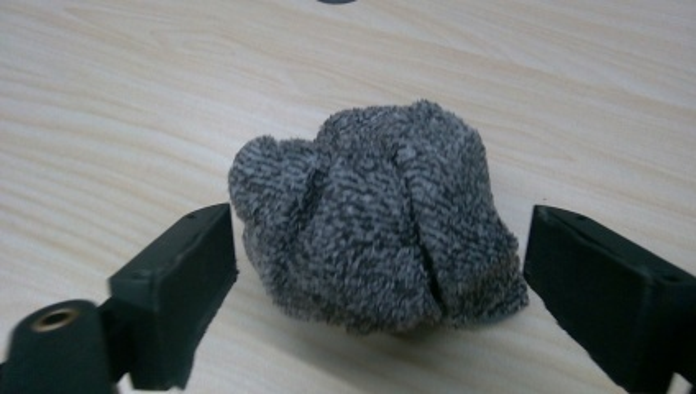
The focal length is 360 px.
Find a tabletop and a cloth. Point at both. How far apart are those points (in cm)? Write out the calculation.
Tabletop: pixel (123, 123), depth ≈ 20.4 cm
Cloth: pixel (378, 217), depth ≈ 10.2 cm
Offset across the image ≈ 14.6 cm
Depth offset = 20.4 - 10.2 = 10.2 cm
Distance = sqrt(offset across the image^2 + depth offset^2) = sqrt(14.6^2 + 10.2^2) = 17.8 cm
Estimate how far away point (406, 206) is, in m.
0.103
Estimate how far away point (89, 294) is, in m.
0.163
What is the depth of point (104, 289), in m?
0.164
